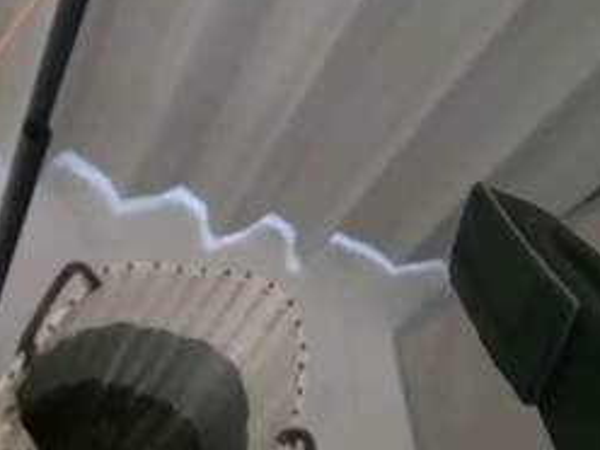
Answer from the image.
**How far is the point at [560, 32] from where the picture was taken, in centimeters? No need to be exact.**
It's roughly 133 cm from the lens.

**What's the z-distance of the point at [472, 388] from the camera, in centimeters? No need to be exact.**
149 cm, roughly.

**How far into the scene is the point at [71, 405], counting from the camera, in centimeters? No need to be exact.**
The depth is 113 cm.

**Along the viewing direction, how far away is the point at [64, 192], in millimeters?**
The point at [64, 192] sits about 1506 mm away.

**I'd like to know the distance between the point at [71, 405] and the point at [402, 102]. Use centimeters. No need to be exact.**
Just about 75 cm.

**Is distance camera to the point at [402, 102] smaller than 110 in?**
yes

